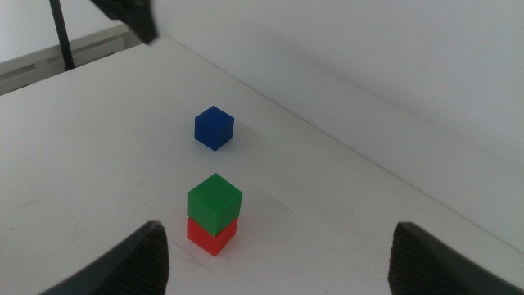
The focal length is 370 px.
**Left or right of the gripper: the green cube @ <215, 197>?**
Left

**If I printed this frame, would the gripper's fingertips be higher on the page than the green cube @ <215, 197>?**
No

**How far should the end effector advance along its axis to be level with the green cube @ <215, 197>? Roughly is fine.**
0.32 meters

